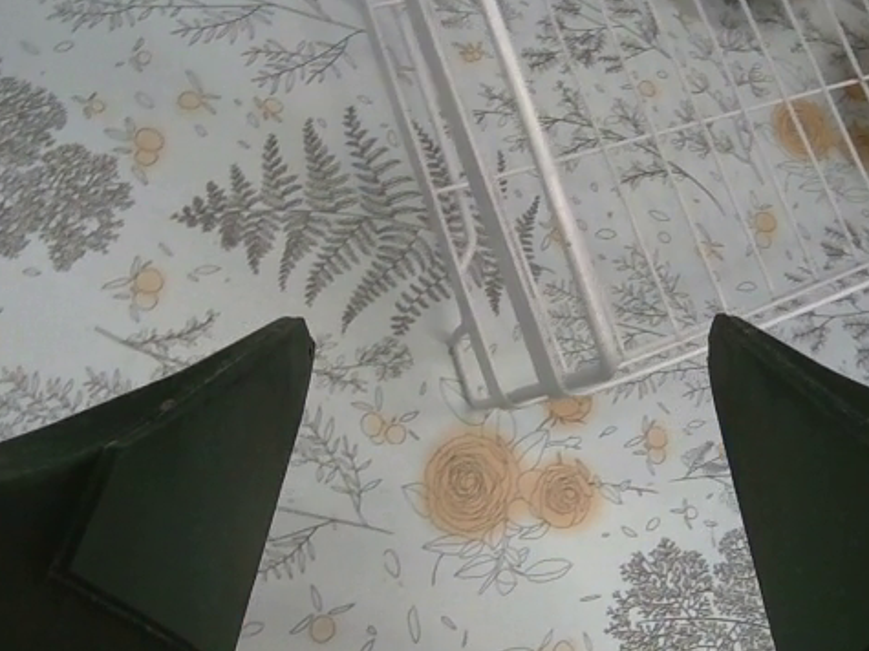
Prompt: Would advancing the gripper 12 cm along its pointing direction leave the fingertips short of the point level with the rack @ [657, 141]?
Response: Yes.

Prompt: which direction should the gripper slide sideways so it gets farther from the rack @ [657, 141]?
Response: Left.

